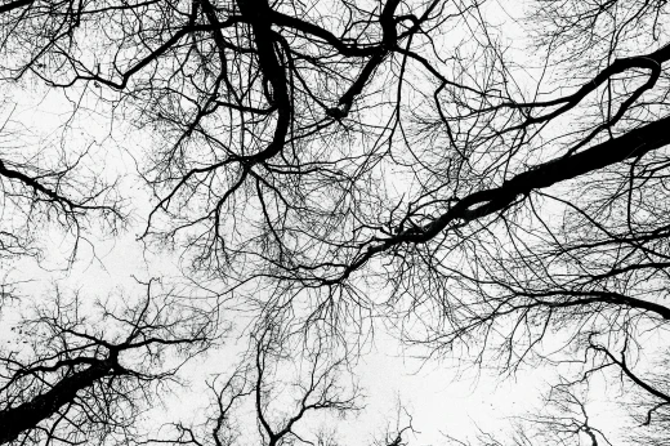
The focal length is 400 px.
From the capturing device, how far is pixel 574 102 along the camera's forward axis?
4.08 metres

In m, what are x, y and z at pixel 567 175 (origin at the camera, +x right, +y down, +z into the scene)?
(2.09, -0.40, 4.06)

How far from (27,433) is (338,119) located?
6240mm

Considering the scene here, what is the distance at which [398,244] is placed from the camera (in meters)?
4.09

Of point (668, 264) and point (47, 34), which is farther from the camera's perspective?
point (668, 264)

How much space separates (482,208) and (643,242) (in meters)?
2.07

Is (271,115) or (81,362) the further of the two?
(81,362)

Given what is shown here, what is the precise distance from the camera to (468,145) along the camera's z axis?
12.0 ft

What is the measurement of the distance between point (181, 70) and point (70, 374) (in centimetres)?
576

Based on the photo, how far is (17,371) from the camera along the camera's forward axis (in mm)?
5312

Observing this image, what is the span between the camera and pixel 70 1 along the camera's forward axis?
11.2 feet

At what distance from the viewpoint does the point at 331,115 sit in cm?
375

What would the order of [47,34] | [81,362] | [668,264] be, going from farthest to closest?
[81,362]
[668,264]
[47,34]

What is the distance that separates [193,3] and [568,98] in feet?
11.1

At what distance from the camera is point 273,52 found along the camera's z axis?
11.0ft

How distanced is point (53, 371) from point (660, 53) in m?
8.60

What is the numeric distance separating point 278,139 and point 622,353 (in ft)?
17.5

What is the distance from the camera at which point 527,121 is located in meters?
3.74

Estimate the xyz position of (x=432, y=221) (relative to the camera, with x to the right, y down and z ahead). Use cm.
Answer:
(91, 1, 409)

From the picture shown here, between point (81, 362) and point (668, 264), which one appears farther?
point (81, 362)

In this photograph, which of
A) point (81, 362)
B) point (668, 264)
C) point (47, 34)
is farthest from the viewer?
point (81, 362)

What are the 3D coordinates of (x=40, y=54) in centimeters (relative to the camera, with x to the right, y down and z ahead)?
(-262, -148, 345)

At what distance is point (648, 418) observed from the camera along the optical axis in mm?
6095
